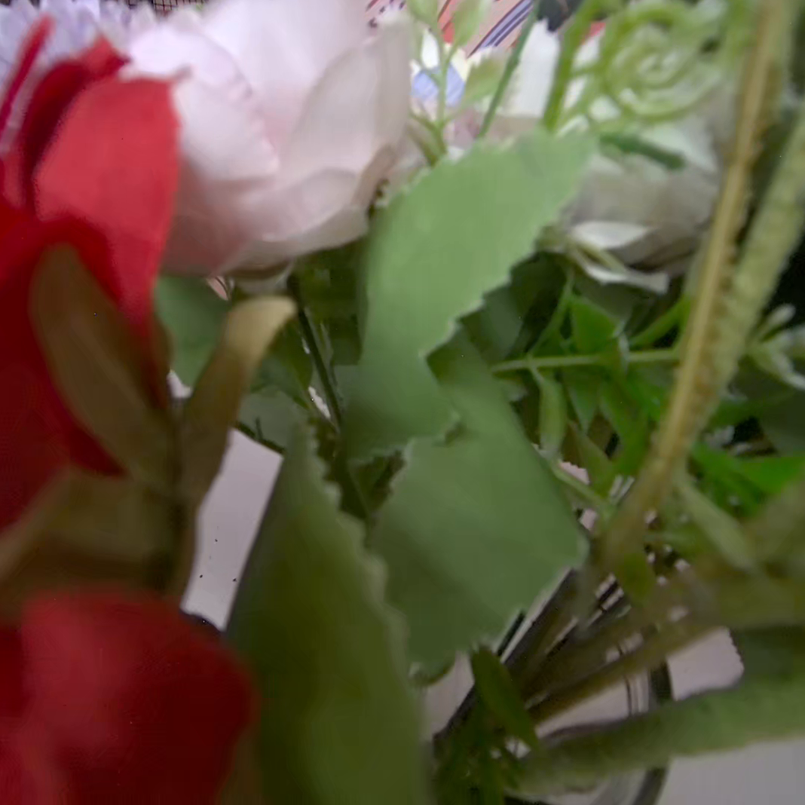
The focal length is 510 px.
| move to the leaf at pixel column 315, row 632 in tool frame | left 0.1 in, up 1.4 in and back 0.9 in |
